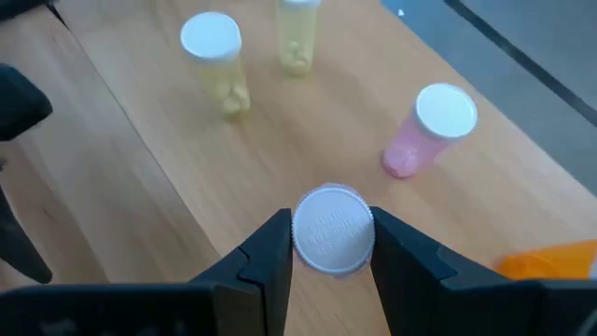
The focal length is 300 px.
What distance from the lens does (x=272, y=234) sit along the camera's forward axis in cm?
8.2

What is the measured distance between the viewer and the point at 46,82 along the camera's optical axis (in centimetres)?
35.5

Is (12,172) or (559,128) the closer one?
(12,172)

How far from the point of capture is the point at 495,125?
19.6 centimetres

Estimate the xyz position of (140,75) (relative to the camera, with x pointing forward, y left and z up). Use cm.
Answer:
(19.5, 10.6, 6.1)

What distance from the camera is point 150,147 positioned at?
0.18 m

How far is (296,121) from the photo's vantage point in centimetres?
18.9

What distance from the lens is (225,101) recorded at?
0.576 ft

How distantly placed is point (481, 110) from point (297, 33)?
13.1 centimetres

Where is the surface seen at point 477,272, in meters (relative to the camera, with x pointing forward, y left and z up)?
(0.062, -0.036, -0.021)

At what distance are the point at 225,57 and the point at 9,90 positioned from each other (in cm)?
11.7

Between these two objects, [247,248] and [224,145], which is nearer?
[247,248]

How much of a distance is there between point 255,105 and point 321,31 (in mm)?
75

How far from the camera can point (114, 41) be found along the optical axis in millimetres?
202

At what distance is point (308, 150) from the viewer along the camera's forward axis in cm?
18.3

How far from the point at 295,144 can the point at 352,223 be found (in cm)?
10.0

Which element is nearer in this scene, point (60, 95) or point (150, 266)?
point (150, 266)
